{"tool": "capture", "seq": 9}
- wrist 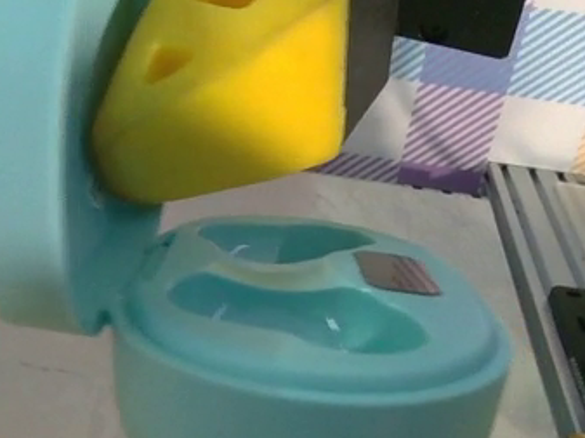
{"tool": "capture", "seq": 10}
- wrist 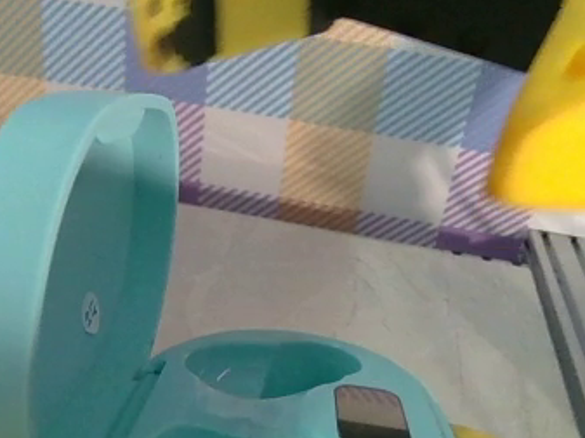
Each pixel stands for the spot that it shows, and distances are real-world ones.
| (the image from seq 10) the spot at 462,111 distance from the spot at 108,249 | 630 millimeters |
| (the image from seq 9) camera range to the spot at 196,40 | 84 millimeters |
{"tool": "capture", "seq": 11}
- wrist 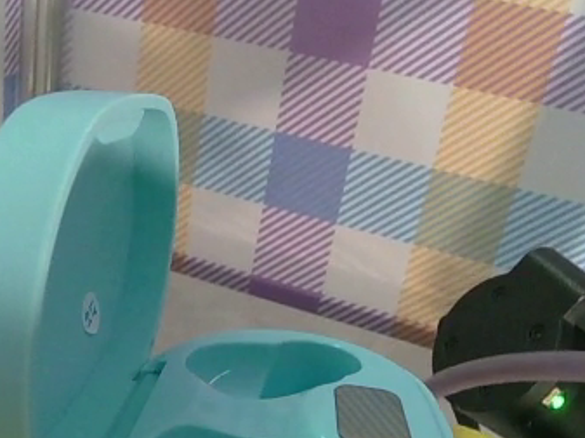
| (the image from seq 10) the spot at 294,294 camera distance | 563 millimeters |
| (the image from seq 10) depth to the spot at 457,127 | 681 millimeters |
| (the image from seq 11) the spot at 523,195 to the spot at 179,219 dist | 395 millimeters |
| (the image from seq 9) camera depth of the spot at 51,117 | 70 millimeters |
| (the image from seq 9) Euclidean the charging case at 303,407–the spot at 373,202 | 555 millimeters |
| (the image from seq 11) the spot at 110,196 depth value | 83 millimeters |
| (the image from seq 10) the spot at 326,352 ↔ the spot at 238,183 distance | 650 millimeters |
